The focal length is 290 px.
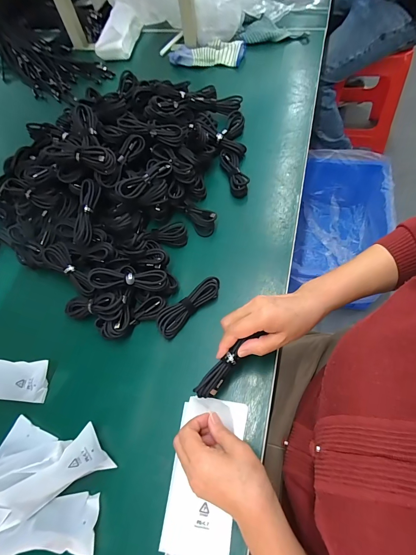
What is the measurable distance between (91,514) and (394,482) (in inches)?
12.75

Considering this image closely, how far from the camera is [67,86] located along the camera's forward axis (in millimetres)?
815

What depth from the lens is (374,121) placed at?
6.256ft

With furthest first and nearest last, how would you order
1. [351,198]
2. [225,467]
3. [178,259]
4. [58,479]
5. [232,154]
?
[351,198] > [232,154] > [178,259] > [58,479] > [225,467]

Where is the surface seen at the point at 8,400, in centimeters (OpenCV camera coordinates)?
(-27.9, 17.5, 39.8)

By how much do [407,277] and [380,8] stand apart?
1.414m

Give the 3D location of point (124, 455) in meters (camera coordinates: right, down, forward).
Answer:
(-0.107, 0.232, 0.354)

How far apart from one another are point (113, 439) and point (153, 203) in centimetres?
36.7

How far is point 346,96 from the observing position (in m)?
1.815

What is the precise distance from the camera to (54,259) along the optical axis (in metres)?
0.487

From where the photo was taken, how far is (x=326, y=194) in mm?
1469

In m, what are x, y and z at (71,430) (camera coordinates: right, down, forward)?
(-0.181, 0.206, 0.371)

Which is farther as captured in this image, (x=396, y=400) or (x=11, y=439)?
(x=11, y=439)

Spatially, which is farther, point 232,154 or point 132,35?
point 132,35

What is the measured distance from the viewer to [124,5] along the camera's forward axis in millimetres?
815

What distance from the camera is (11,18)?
37.56 inches

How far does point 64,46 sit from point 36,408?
0.973 metres

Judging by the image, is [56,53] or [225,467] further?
[56,53]

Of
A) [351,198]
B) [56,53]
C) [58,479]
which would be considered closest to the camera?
[58,479]

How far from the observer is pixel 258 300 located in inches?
13.50

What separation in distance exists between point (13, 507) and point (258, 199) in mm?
570

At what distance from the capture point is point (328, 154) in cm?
129.8

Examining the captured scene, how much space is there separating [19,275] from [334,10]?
1.787 meters
